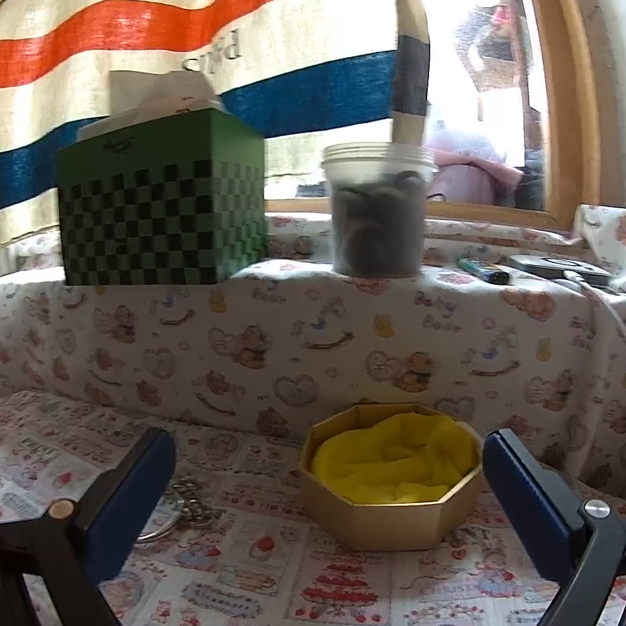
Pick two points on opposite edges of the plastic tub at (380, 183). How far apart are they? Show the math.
Actual span ≈ 7.3 cm
Edge pixels: (331, 210), (424, 210)
Apparent span = 424 − 331 = 93 px
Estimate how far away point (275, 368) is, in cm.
28.9
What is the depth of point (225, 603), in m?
0.143
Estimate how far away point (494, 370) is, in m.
0.257
